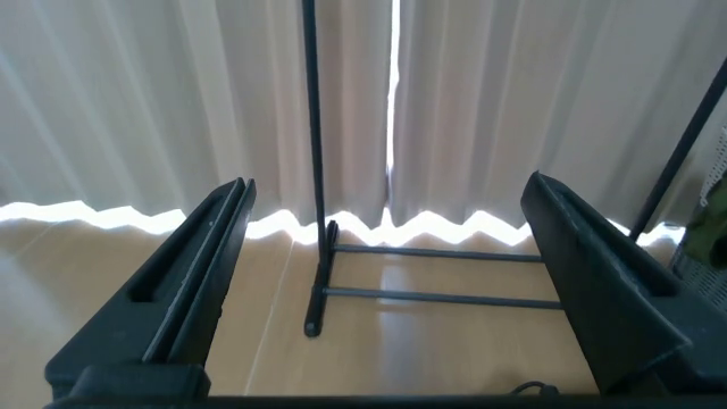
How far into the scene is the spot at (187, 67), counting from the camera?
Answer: About 92.2 cm from the camera.
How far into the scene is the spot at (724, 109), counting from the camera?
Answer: About 87.4 cm from the camera.
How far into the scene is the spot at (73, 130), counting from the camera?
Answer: About 104.7 cm from the camera.
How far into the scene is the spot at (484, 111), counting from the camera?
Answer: About 91.8 cm from the camera.
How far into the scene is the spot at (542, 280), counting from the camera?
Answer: About 99.7 cm from the camera.
